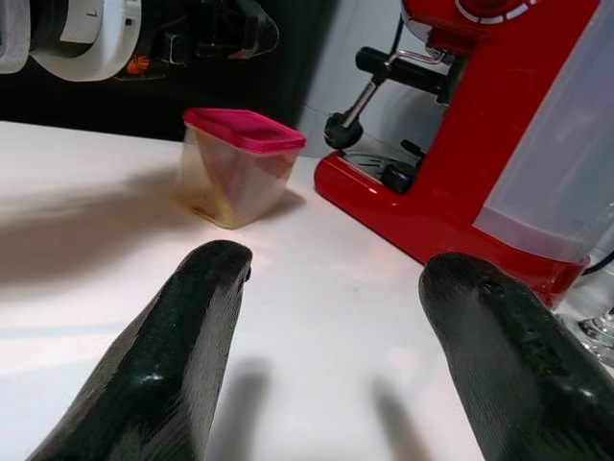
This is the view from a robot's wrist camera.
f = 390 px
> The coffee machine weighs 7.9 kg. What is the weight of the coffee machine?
The coffee machine weighs 7.9 kg.
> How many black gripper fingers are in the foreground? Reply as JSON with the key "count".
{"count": 2}
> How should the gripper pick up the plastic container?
Grip it gently by opposite sides of its body rather than by the lid, so the lid doesn't come off.
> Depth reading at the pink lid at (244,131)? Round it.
roughly 27 centimeters
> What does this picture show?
Two black gripper fingers reach over a white surface with a lidded plastic container and a red coffee machine on it, and part of some black and white equipment shows at the top left.
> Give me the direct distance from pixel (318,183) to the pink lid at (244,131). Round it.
roughly 17 centimeters
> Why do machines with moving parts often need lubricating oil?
Oil reduces friction between the moving parts, which limits wear and heat.
